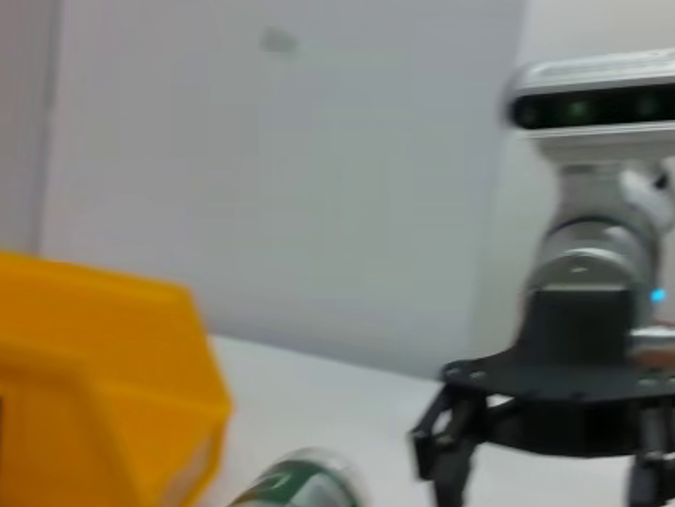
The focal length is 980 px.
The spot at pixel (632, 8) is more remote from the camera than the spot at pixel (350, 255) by 148 centimetres.
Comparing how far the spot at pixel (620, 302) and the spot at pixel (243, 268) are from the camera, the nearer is the spot at pixel (620, 302).
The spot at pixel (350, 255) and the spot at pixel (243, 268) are 10 centimetres apart.
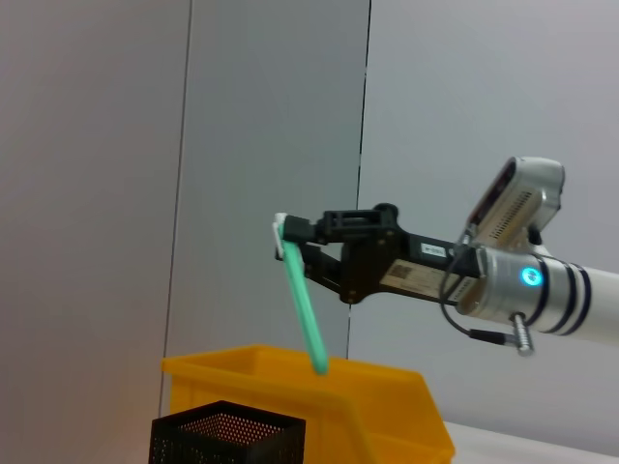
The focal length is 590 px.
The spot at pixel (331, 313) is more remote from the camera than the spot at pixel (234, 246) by 19 centimetres.
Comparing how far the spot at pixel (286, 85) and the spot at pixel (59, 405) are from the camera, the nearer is the spot at pixel (59, 405).
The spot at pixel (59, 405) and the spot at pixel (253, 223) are 30 centimetres apart.
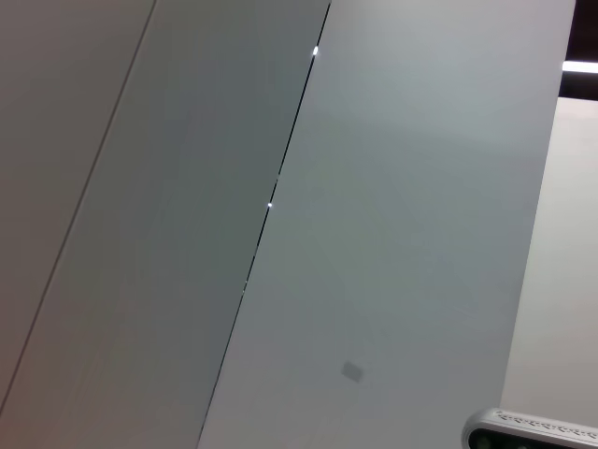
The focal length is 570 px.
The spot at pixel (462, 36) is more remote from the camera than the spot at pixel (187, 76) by 23 centimetres.
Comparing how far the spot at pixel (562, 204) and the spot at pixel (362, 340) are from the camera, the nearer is the spot at pixel (362, 340).
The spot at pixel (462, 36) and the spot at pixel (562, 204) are 162 centimetres apart.
